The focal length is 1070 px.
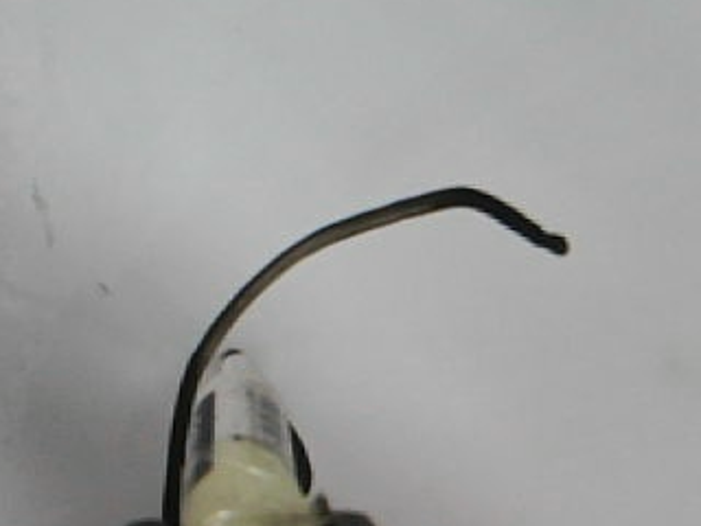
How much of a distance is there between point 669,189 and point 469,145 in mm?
30

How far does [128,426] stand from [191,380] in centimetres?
1.6

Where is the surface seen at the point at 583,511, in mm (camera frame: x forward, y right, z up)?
(171, 36, -39)

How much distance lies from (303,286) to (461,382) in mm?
31

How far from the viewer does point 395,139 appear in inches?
6.90

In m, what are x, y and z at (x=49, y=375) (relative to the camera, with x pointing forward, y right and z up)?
(0.197, -0.057, -0.021)

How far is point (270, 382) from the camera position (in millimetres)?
184

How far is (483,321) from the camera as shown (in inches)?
6.82

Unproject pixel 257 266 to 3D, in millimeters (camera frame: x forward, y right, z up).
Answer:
(184, -16, -1)

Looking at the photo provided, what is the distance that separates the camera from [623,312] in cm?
16.7

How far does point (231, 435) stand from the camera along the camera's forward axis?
0.14m

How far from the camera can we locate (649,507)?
0.551 feet

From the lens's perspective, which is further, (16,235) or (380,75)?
(16,235)

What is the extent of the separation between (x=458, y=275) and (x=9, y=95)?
8.9cm

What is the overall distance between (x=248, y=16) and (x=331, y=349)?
0.06 metres

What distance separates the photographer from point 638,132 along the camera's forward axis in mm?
165

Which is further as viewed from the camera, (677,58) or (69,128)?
(69,128)

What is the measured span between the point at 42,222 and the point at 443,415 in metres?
0.08

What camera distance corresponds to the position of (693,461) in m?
0.17

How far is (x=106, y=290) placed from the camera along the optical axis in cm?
19.2
